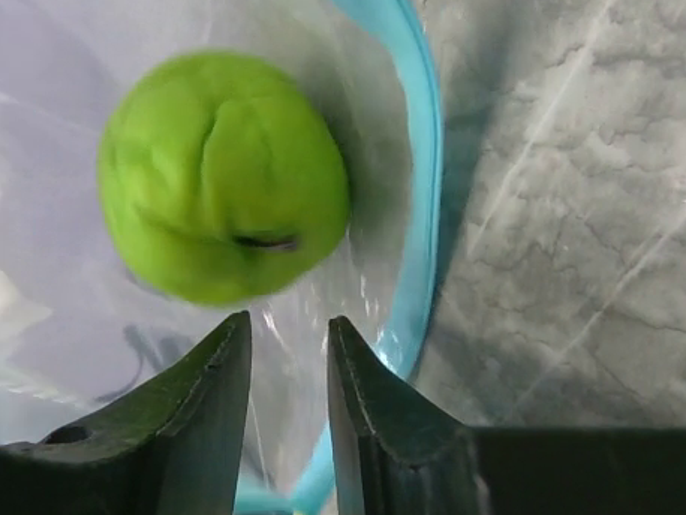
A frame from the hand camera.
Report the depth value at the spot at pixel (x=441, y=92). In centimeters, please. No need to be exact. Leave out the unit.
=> 13
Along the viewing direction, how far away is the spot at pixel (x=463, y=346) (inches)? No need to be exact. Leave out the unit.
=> 5
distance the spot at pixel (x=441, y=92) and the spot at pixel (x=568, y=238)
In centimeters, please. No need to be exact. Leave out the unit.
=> 4
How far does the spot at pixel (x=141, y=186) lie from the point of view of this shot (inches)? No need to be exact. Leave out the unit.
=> 6
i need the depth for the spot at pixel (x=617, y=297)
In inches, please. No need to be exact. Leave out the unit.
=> 4
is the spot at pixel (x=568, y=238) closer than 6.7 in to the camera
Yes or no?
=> Yes
